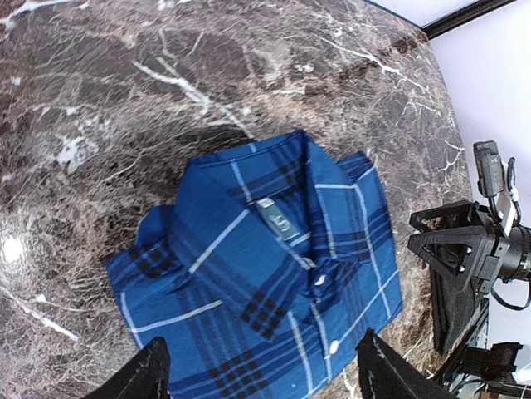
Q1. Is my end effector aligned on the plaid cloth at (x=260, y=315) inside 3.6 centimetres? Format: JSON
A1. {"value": false}

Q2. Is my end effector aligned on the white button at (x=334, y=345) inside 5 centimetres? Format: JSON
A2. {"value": false}

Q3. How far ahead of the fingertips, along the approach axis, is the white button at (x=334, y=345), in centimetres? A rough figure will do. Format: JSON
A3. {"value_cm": 9}

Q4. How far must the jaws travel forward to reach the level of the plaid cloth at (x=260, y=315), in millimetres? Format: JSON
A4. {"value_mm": 68}

